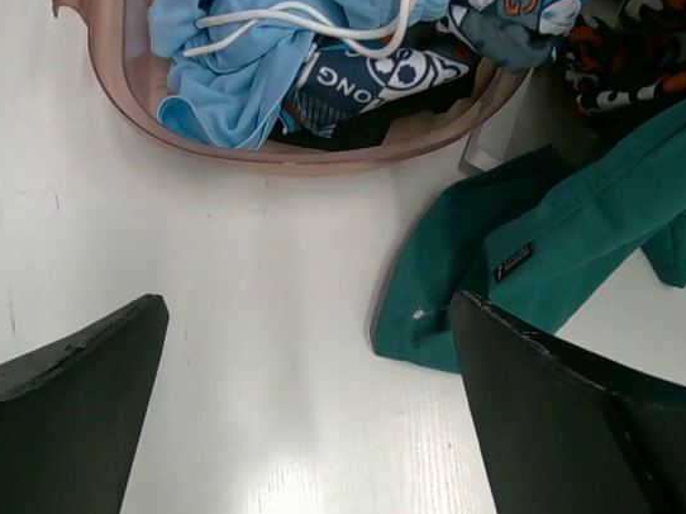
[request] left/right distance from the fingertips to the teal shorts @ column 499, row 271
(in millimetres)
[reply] right: 142mm
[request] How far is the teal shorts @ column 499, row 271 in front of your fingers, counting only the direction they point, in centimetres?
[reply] 12.6cm
